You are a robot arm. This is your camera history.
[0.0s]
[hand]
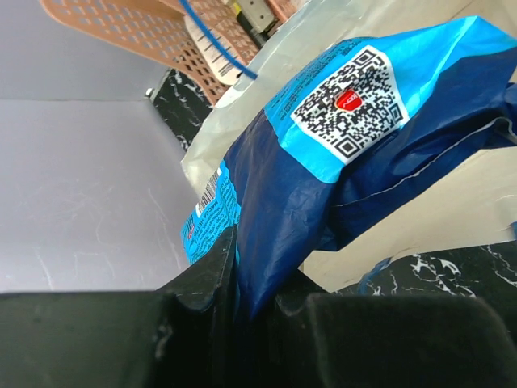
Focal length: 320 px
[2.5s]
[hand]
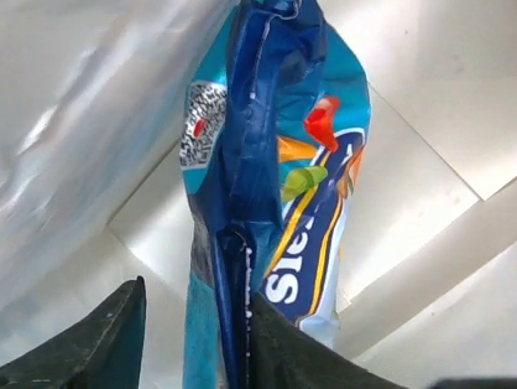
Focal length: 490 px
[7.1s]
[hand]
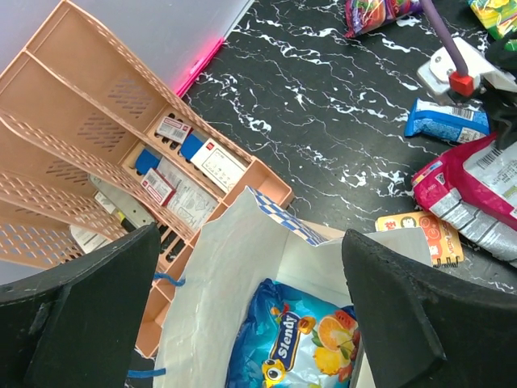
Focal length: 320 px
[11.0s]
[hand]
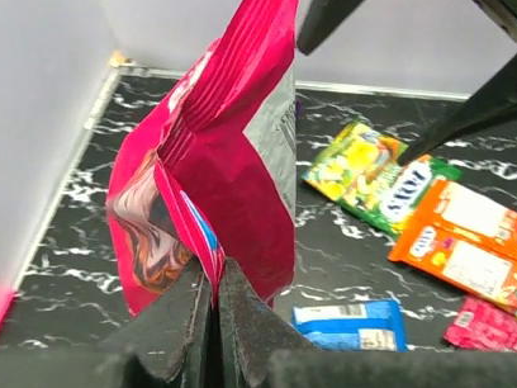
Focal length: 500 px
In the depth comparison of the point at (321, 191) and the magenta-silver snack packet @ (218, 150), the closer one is the magenta-silver snack packet @ (218, 150).
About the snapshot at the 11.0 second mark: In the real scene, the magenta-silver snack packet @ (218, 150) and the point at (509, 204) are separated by 24.4 in, point to point.
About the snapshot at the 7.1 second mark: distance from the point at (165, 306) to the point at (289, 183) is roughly 11.8 in
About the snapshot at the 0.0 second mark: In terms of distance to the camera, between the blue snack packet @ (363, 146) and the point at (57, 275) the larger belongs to the point at (57, 275).
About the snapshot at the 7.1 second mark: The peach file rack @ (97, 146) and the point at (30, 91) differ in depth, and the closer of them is the point at (30, 91).
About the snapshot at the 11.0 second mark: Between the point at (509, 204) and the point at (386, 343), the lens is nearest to the point at (386, 343).
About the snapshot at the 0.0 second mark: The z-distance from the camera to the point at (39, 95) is 21.0 in.
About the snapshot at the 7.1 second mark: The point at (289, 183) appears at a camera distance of 21.4 in.
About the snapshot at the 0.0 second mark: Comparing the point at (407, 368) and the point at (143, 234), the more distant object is the point at (143, 234).
